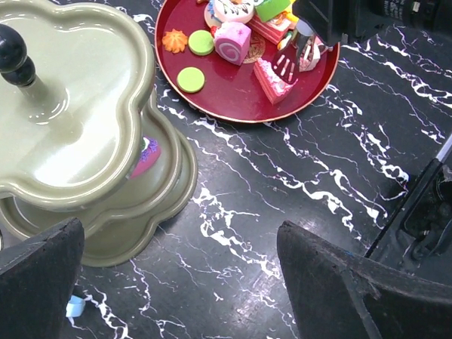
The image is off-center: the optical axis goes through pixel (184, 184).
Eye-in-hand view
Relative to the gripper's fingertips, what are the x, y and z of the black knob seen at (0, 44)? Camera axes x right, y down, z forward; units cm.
[-11.1, -10.4, 5.0]

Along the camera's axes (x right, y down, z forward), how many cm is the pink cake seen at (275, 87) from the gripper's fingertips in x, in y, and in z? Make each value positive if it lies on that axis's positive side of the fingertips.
[14.3, -16.7, 35.1]

